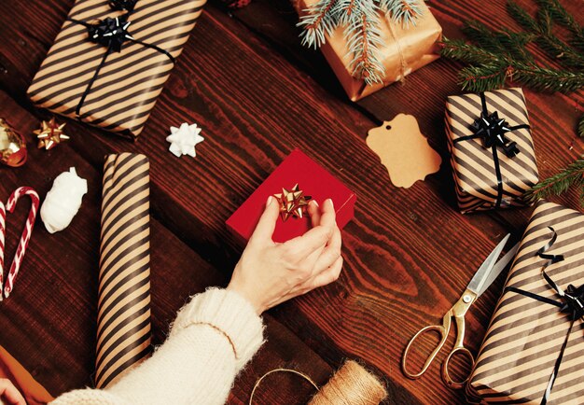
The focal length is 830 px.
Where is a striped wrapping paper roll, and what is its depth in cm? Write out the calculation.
Pixel: (123, 269)
Edges: (114, 381), (129, 153)
Size in pixels = sqrt((129 - 114)**2 + (381 - 153)**2) = 228 px
True size ~ 28.8 cm
Depth = focal length * true size / size in pixels = 830 * 28.8 / 228 = 104.8 cm
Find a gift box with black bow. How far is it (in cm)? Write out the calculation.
Pixel: (490, 149)
Edges: (486, 91), (494, 207)
Size in pixels = sqrt((494 - 486)**2 + (207 - 91)**2) = 116 px
True size ~ 14.8 cm
Depth = focal length * true size / size in pixels = 830 * 14.8 / 116 = 105.9 cm
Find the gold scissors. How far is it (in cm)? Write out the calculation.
Pixel: (459, 316)
Edges: (416, 378), (507, 234)
Size in pixels = sqrt((507 - 416)**2 + (378 - 234)**2) = 170 px
True size ~ 21.7 cm
Depth = focal length * true size / size in pixels = 830 * 21.7 / 170 = 105.9 cm
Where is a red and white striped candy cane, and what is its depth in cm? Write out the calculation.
Pixel: (24, 233)
Edges: (7, 297), (29, 187)
Size in pixels = sqrt((29 - 7)**2 + (297 - 187)**2) = 112 px
True size ~ 14.6 cm
Depth = focal length * true size / size in pixels = 830 * 14.6 / 112 = 108.2 cm
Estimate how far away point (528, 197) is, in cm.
106.3
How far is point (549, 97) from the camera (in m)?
1.129
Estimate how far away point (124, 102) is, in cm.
111.0
